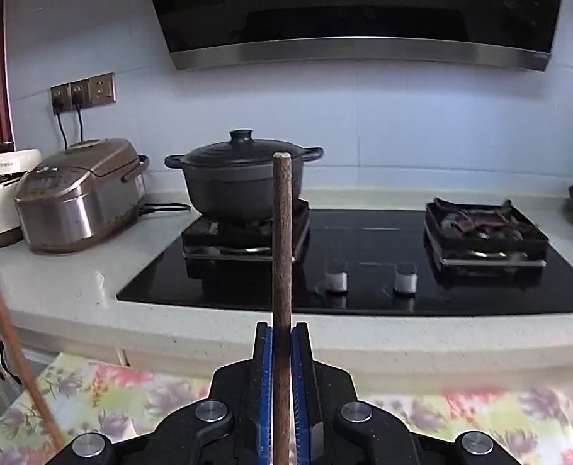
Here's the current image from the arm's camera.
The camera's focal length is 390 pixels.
[request] At what distance from the camera does the spot at pixel <13, 50> appear?
[reply] 99.8 centimeters
[request] At what distance from the camera does the spot at pixel <175, 359> appear?
[reply] 53.1 centimeters
[request] At what distance from the camera does the spot at pixel <97, 427> appear?
[reply] 43.9 centimeters
[request] At what distance from the camera does the spot at pixel <344, 240> appear?
[reply] 75.7 centimeters
[request] At what distance from the camera does the spot at pixel <184, 238> appear?
[reply] 69.7 centimeters
[request] At what distance from the camera does the spot at pixel <95, 141> appear?
[reply] 87.9 centimeters
